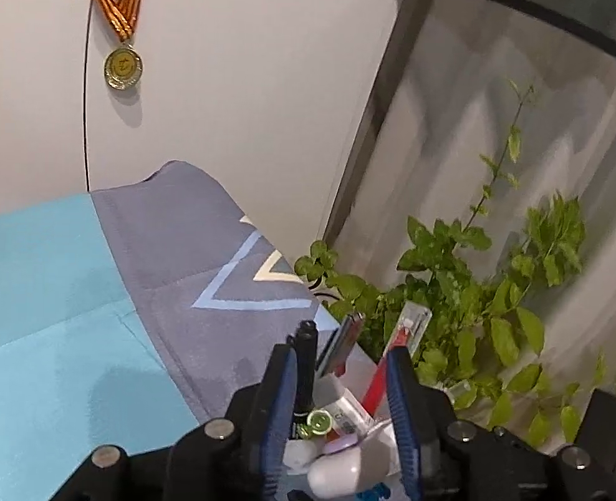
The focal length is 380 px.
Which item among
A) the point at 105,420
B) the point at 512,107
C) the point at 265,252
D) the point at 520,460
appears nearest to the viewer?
the point at 520,460

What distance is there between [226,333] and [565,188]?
564 mm

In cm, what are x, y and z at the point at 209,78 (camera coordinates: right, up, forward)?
(-16.0, 27.0, 55.1)

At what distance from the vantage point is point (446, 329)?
0.571 m

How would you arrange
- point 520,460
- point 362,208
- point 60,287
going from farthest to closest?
1. point 362,208
2. point 60,287
3. point 520,460

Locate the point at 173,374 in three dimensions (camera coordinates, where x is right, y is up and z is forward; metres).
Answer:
(-0.103, -0.091, 0.265)

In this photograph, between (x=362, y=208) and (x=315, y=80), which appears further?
(x=362, y=208)

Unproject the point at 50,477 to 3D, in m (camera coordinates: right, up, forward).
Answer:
(-0.173, -0.143, 0.174)

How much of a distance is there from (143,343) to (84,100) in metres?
0.404

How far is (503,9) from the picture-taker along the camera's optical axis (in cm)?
51.2

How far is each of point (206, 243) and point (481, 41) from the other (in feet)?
2.025

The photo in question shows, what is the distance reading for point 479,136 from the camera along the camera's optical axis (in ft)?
2.047

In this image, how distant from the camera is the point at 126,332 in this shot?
28.0 cm

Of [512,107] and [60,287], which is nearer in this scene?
[60,287]

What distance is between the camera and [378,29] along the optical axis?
2.070 feet

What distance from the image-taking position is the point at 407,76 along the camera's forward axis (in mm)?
737

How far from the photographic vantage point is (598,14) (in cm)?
33.9

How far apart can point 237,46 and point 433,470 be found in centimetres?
61.1

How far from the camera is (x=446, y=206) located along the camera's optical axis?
2.368ft

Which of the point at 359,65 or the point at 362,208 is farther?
the point at 362,208

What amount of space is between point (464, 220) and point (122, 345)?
638 mm

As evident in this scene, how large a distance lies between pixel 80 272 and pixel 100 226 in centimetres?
7.2

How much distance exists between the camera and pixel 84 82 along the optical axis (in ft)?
1.467
